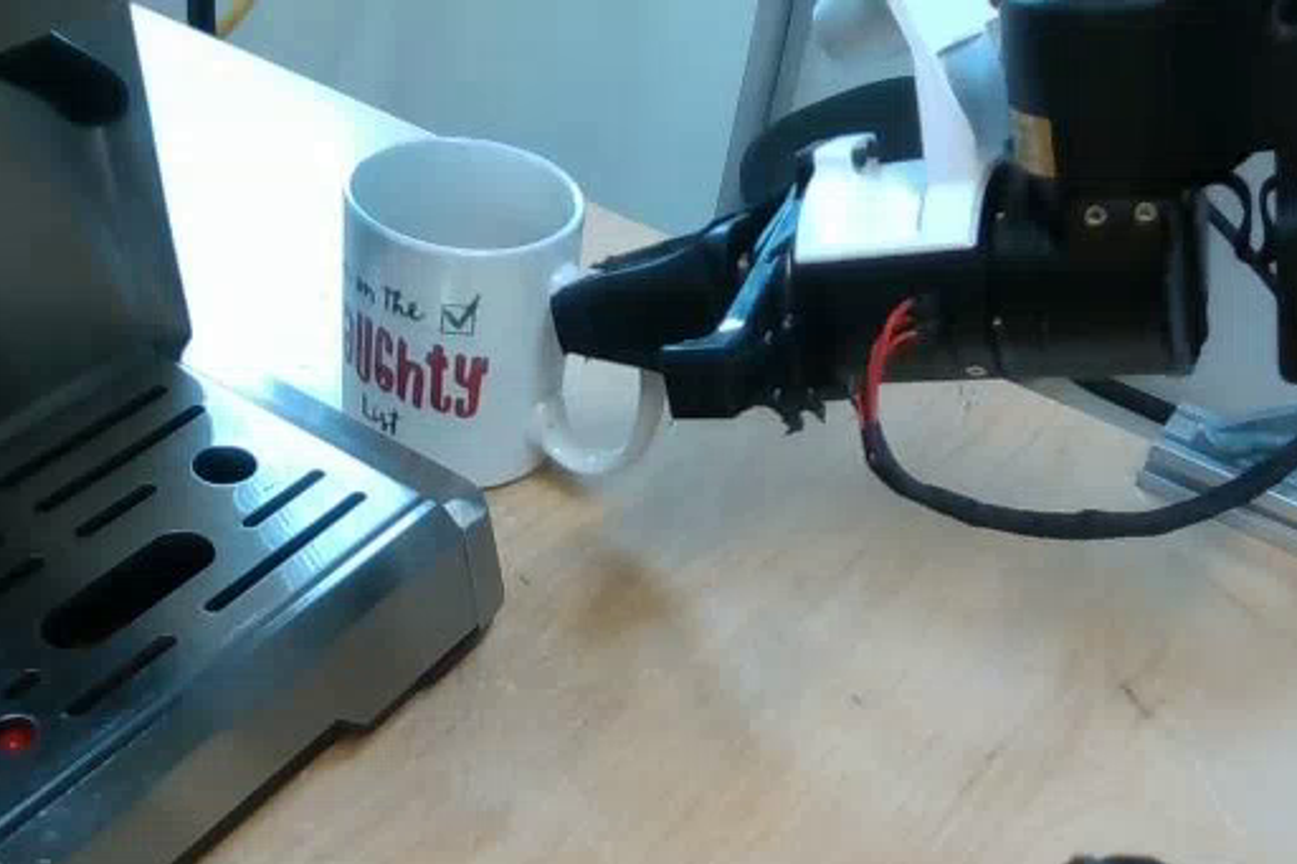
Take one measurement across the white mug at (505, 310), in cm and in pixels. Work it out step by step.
Physical size ≈ 11.7 cm
Opposite edges: (505, 145), (505, 482)
Size in the image = 482 − 145 = 337 px
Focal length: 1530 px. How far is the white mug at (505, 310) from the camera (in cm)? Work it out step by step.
Depth = focal length × physical size ÷ size in the image = 1530 × 11.7 ÷ 337 = 53.1 cm
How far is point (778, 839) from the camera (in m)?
0.449
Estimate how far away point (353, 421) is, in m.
0.482
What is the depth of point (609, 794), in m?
0.454
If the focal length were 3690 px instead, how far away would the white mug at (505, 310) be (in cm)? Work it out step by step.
Depth = focal length × physical size ÷ size in the image = 3690 × 11.7 ÷ 337 = 128.1 cm
